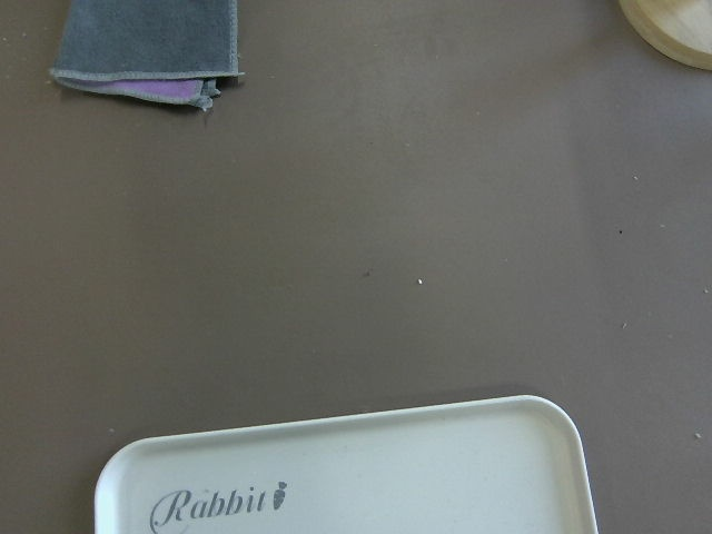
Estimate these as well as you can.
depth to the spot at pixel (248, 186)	37.1 centimetres
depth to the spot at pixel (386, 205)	37.1 centimetres
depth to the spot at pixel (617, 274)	36.3 centimetres
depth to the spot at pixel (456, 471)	33.3 centimetres
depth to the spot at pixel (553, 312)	35.7 centimetres
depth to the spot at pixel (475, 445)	33.6 centimetres
